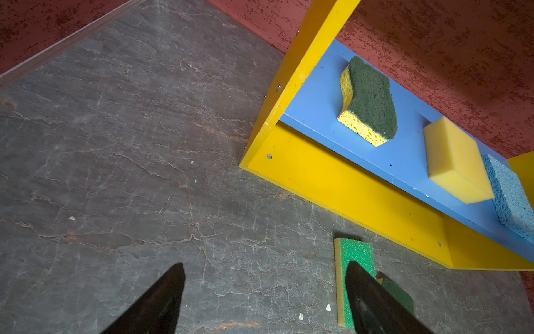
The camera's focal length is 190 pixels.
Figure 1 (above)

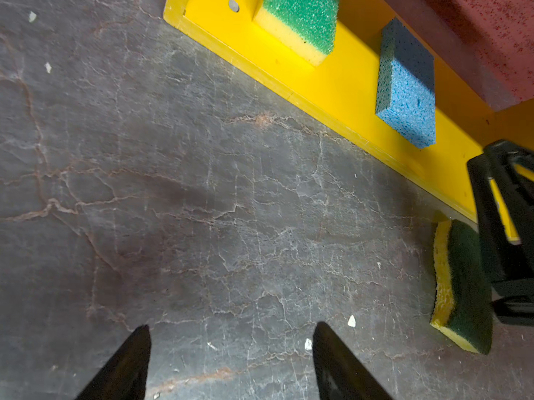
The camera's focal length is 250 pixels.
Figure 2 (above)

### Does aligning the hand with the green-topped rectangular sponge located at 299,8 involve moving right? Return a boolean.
true

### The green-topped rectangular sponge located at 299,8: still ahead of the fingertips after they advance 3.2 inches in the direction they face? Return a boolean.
true

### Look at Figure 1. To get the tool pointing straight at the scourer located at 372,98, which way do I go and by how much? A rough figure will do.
5 inches right, 2 inches up

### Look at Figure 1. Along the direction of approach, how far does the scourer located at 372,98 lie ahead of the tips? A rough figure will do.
7 inches

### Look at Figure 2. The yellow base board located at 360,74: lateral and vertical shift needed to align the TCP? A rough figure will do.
5 inches right, 3 inches up

